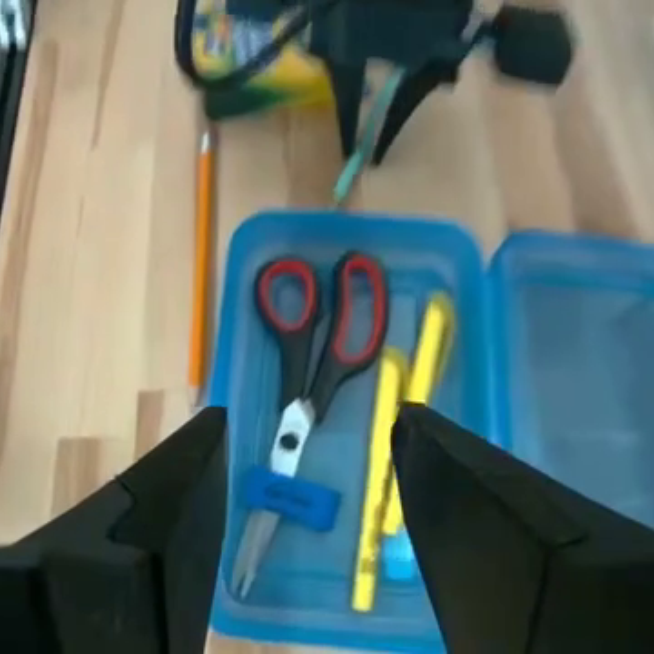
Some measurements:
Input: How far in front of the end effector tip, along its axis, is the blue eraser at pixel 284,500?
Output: 156 mm from the fingertips.
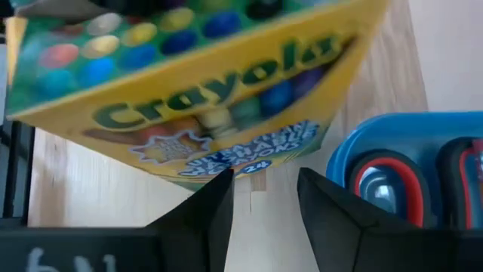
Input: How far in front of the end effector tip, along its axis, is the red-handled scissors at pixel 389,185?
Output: 14 mm from the fingertips.
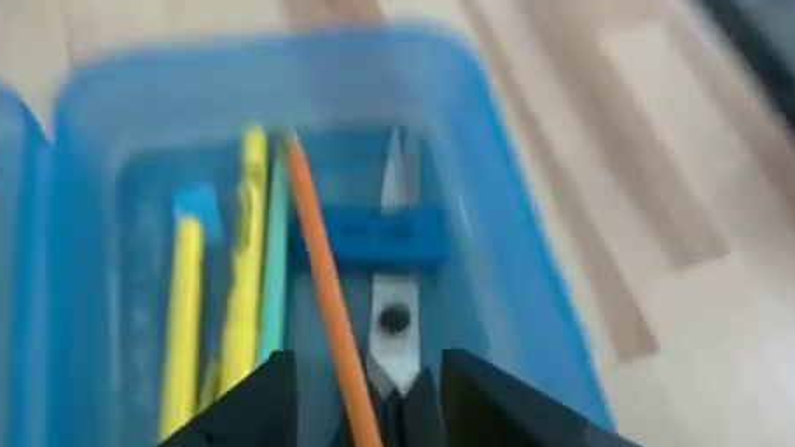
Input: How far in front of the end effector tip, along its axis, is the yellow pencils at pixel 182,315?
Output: 66 mm from the fingertips.
